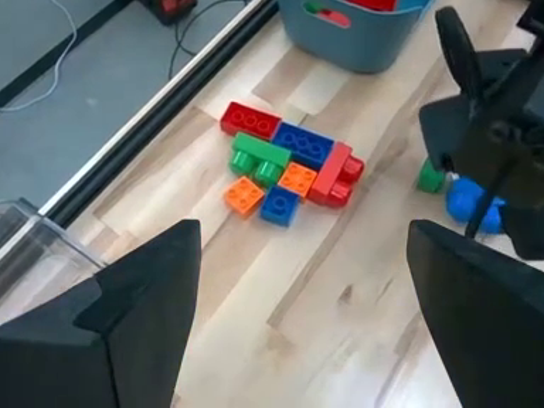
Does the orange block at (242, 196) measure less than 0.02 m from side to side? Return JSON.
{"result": false}
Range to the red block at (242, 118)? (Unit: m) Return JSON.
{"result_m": 0.519}
